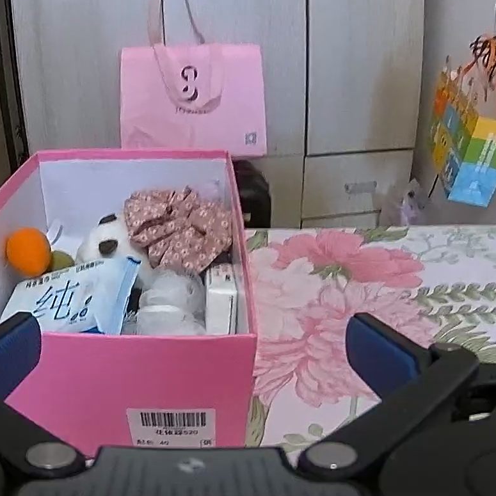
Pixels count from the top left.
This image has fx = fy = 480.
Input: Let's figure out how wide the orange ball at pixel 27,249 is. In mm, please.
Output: 41 millimetres.
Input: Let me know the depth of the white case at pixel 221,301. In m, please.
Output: 0.338 metres.
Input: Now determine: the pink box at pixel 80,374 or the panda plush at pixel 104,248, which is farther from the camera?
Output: The panda plush.
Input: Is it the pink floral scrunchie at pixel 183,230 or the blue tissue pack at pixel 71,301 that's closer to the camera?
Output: The blue tissue pack.
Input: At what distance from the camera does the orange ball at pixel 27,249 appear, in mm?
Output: 391 millimetres.
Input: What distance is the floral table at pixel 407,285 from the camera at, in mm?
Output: 438 millimetres.
